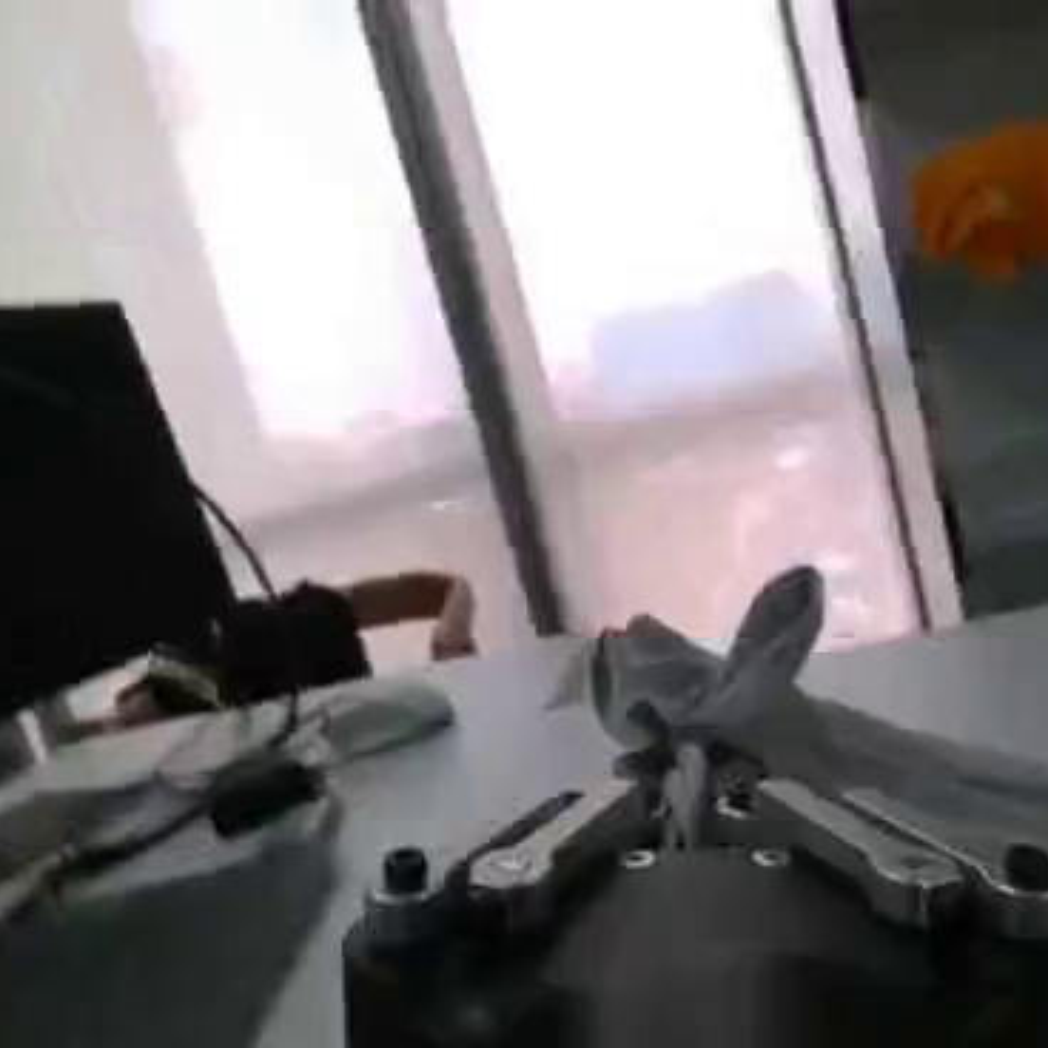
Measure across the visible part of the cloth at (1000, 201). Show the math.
True size: about 14.7 cm
Opposite edges: (975, 140), (1026, 261)
Size in pixels = sqrt((1026 - 975)^2 + (261 - 140)^2) = 131 px
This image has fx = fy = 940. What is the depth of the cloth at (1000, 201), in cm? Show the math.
Distance = focal length * true size / size in pixels = 940 * 14.7 / 131 = 105.5 cm
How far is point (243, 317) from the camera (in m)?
1.910
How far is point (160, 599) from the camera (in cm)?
86.1
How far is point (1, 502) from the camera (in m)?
0.721
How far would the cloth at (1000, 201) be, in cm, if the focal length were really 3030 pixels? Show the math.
Distance = focal length * true size / size in pixels = 3030 * 14.7 / 131 = 340.0 cm
